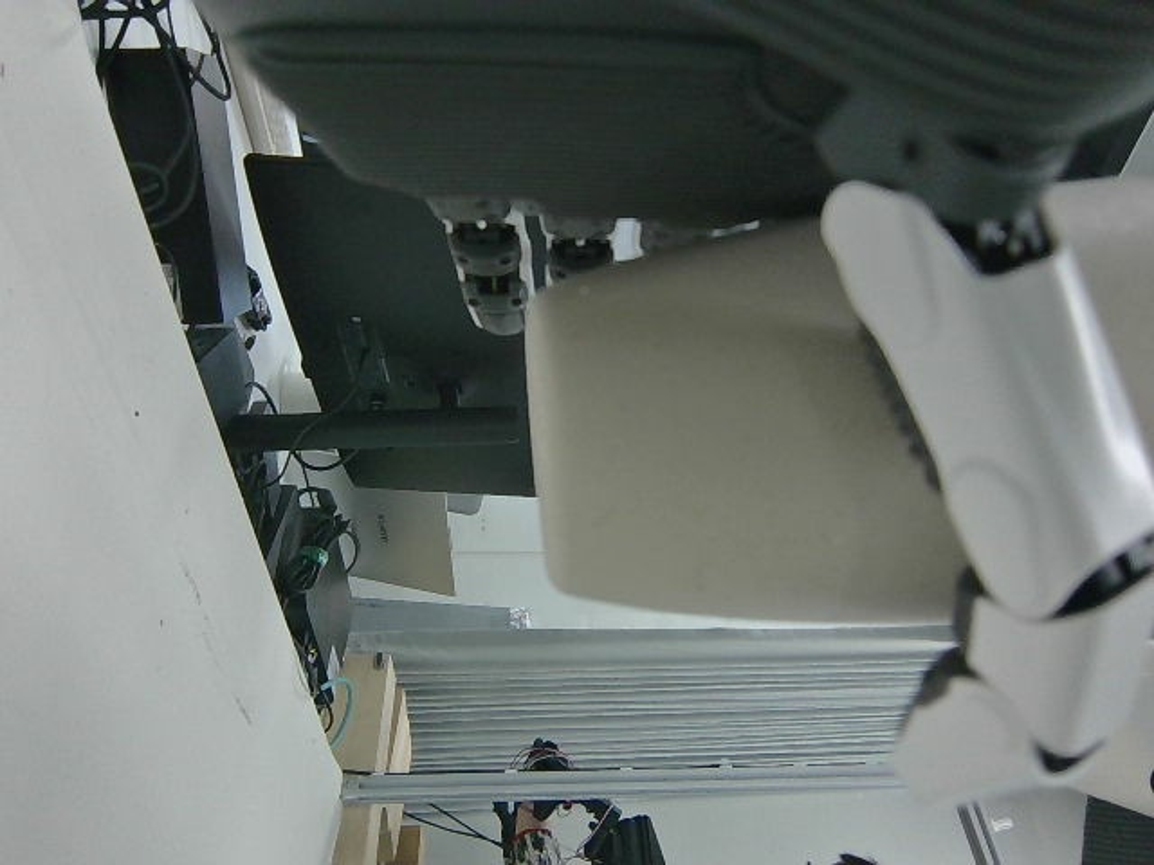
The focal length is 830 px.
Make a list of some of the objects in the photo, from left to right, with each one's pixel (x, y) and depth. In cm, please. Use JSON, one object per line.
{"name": "black cable", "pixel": [314, 550], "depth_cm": 108.2}
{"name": "black monitor", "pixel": [366, 276], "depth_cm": 81.7}
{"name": "wooden board", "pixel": [368, 746], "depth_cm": 129.2}

